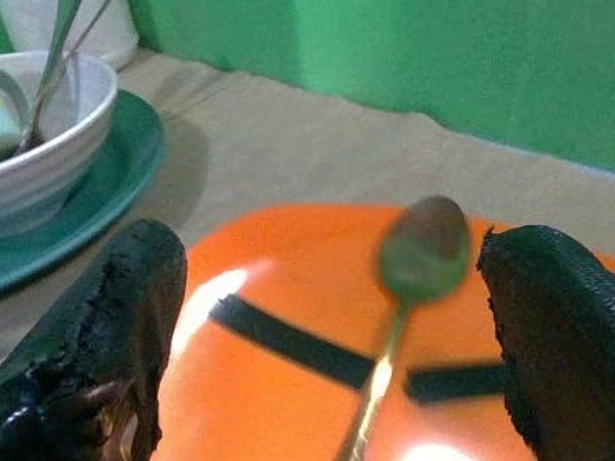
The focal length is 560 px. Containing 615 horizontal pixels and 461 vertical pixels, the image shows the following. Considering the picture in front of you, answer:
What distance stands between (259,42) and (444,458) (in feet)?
1.022

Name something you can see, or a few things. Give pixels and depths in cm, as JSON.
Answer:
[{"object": "flat orange plate", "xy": [268, 456], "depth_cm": 19.1}, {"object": "slim metal spoon", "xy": [400, 291], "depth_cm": 23.9}]

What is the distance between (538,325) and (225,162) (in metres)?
0.282

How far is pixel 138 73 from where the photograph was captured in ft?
1.494

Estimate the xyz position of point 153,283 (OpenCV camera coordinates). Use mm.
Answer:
(-22, 8, 80)

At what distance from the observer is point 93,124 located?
10.43 inches

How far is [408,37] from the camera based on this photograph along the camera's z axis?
32.2 centimetres

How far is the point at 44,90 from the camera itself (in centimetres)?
31.2

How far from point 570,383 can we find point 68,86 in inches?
12.38

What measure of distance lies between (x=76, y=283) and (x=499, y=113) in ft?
0.931

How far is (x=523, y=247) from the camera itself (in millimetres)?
88

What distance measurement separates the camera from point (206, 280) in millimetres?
250

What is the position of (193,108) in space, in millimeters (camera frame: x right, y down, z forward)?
(-83, -90, 404)

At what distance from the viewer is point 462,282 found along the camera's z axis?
0.786 ft

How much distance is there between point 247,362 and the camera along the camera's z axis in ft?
0.729

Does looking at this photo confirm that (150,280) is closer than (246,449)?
Yes

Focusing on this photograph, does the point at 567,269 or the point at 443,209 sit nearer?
the point at 567,269

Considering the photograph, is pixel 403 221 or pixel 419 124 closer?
pixel 403 221
